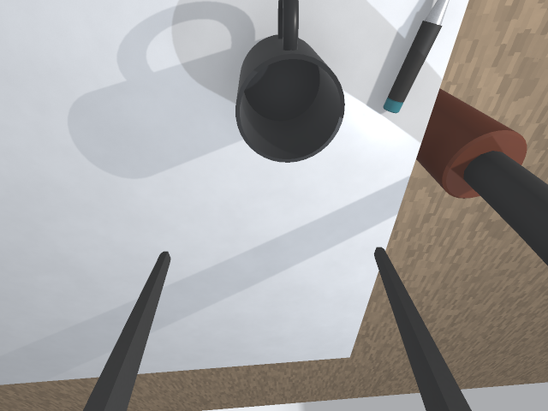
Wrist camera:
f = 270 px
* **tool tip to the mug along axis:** 20 cm
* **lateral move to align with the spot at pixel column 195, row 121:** 7 cm to the left
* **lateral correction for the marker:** right
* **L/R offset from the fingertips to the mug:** 2 cm to the right
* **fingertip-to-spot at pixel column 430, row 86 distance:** 26 cm
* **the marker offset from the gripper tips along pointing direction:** 19 cm
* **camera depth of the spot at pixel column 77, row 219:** 35 cm
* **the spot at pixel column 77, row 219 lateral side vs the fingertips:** left
